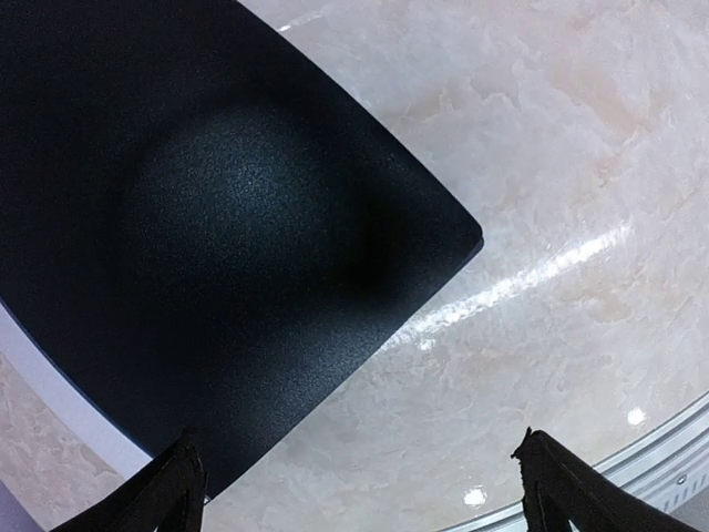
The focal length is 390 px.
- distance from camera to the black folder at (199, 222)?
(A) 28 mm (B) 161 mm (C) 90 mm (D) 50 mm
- B
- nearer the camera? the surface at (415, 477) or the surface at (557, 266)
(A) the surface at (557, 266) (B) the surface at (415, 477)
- A
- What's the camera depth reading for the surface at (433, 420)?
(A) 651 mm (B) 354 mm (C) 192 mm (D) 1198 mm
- C
